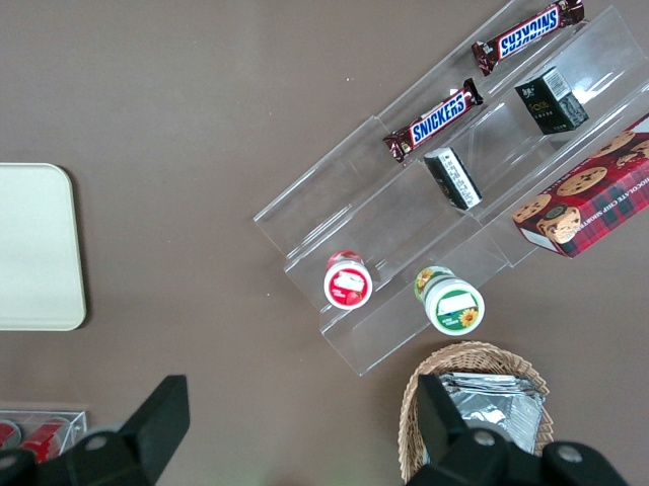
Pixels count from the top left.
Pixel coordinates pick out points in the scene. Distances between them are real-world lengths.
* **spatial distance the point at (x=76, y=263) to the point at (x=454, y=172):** 550 mm
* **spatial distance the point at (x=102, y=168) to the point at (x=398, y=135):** 419 mm
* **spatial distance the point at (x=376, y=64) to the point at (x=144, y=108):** 329 mm
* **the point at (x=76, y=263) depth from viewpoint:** 603 mm
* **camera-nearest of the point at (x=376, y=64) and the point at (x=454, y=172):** The point at (x=454, y=172)
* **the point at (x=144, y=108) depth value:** 564 mm
